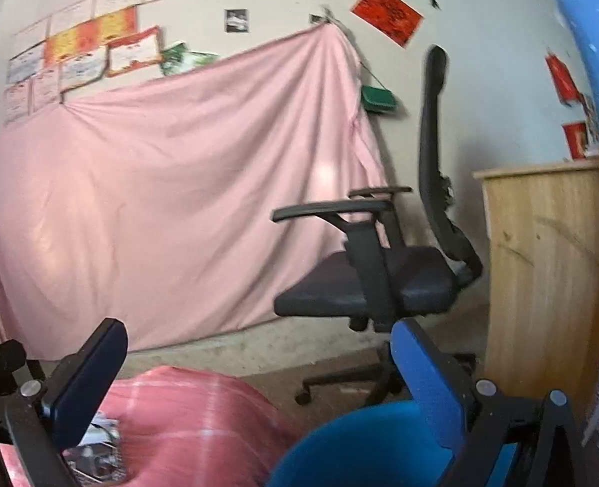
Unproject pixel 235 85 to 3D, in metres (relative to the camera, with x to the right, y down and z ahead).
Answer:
(-0.239, -0.633, 1.098)

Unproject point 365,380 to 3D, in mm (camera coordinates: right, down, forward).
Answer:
(223, 437, 909)

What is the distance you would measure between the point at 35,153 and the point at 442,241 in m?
1.539

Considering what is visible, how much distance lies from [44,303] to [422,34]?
226.8cm

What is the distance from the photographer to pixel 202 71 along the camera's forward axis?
3.512 ft

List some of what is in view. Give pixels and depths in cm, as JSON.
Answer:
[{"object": "blue bin", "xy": [339, 475], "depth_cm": 29.2}]

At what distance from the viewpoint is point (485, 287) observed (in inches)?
55.11

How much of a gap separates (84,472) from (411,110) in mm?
1540

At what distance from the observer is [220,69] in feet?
3.547

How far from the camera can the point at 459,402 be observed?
6.6 cm

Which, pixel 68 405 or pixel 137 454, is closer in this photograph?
pixel 68 405

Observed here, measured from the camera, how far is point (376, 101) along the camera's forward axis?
113.2cm

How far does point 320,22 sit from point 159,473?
155.1 centimetres

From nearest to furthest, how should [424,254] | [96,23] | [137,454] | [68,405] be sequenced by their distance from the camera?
[68,405] < [137,454] < [424,254] < [96,23]

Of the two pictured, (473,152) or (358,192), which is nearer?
(358,192)

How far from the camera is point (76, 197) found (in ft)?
3.325

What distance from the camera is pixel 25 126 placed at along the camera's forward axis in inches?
36.21

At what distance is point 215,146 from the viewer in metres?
1.098
